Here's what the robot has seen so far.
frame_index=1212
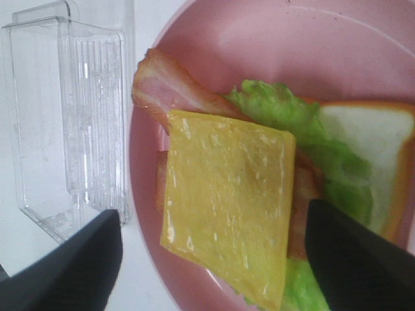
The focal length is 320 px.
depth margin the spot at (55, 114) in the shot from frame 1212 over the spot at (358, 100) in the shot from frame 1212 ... 8.9 inches.
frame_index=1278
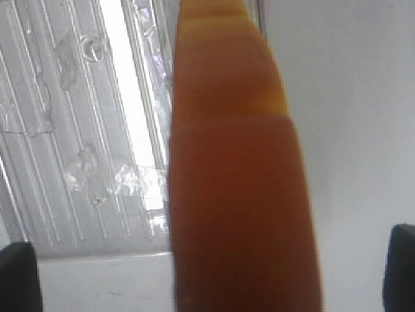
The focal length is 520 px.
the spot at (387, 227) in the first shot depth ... 4.9 inches.
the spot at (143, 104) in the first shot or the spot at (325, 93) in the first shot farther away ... The spot at (143, 104) in the first shot.
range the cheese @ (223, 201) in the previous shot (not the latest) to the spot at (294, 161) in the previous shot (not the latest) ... 1.8 inches.
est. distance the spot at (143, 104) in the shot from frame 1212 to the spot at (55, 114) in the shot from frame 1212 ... 8.3 inches.
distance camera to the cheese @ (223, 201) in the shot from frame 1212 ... 6.4 inches.
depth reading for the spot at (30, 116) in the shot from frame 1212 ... 14.1 inches.
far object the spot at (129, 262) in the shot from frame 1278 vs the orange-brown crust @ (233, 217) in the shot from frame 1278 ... The spot at (129, 262) in the shot from frame 1278.
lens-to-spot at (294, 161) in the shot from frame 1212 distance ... 5.3 inches.
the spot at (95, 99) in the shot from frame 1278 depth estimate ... 7.9 inches.
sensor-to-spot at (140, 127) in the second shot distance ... 8.0 inches.
